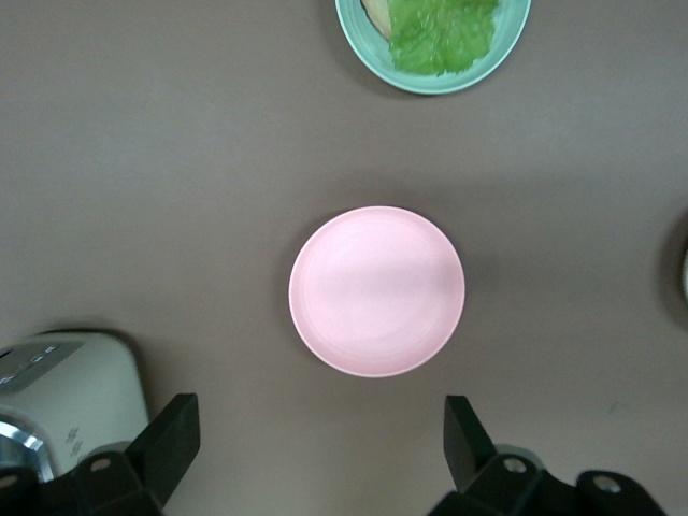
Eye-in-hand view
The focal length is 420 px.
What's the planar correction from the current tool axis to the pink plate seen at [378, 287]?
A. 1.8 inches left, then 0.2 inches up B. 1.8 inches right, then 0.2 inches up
B. 1.8 inches right, then 0.2 inches up

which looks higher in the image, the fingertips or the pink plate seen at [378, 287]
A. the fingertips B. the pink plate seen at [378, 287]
B. the pink plate seen at [378, 287]

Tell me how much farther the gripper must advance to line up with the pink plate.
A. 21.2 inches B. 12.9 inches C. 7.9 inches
B. 12.9 inches

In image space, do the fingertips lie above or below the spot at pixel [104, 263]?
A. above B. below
B. below

